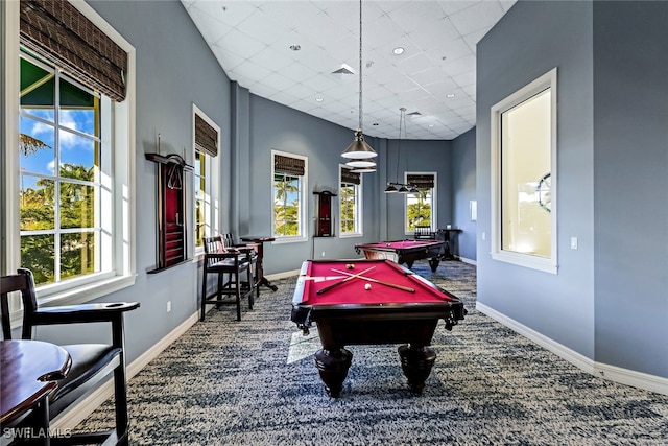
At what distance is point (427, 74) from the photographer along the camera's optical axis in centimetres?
519

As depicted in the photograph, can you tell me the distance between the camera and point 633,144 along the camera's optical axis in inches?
96.3

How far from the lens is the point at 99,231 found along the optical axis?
8.14 ft

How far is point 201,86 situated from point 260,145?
2.07 meters

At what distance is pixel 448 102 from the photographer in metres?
6.45

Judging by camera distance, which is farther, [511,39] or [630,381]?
[511,39]

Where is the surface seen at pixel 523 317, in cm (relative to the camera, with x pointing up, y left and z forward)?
(-101, -204, 346)

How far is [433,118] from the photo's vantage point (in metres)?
7.49

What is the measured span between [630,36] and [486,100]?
168 cm

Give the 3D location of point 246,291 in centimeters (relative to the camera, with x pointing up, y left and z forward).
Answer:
(-102, 129, 475)

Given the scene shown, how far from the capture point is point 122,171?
256cm

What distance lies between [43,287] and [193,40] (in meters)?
3.24

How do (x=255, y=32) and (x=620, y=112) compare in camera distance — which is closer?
(x=620, y=112)

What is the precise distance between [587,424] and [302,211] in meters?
5.84

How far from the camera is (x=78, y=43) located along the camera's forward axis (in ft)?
6.72

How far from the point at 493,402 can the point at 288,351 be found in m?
1.74

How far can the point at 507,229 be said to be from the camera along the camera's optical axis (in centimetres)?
390

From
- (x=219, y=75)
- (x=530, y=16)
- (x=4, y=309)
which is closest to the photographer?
(x=4, y=309)

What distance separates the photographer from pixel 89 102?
2.40 m

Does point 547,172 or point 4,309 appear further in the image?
point 547,172

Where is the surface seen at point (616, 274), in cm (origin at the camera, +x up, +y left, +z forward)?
(-40, -220, 250)

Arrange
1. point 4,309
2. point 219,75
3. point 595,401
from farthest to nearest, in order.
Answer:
point 219,75
point 595,401
point 4,309

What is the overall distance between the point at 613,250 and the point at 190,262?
4109 millimetres
